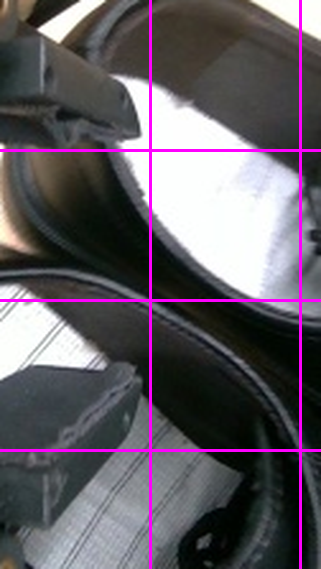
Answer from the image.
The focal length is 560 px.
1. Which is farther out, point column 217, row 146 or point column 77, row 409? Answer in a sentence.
Of the two, point column 217, row 146 and point column 77, row 409, the farther is point column 217, row 146.
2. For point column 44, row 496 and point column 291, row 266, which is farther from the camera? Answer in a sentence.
In terms of distance to the camera, between point column 44, row 496 and point column 291, row 266 the larger belongs to point column 291, row 266.
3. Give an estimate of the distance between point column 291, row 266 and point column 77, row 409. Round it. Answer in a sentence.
The distance separating point column 291, row 266 and point column 77, row 409 is roughly 0.16 m.
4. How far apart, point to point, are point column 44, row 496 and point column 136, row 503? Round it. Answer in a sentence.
Point column 44, row 496 and point column 136, row 503 are 0.14 m apart.
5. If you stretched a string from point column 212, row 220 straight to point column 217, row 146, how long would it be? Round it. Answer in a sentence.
The segment joining point column 212, row 220 and point column 217, row 146 has a length of 0.03 m.
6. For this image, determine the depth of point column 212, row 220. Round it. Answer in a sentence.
The z-distance from the camera to point column 212, row 220 is 0.22 m.
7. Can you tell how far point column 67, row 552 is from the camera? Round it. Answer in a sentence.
From where the picture was taken, point column 67, row 552 is about 0.20 m away.
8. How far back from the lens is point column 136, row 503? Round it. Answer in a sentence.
The scene depth at point column 136, row 503 is 0.20 m.
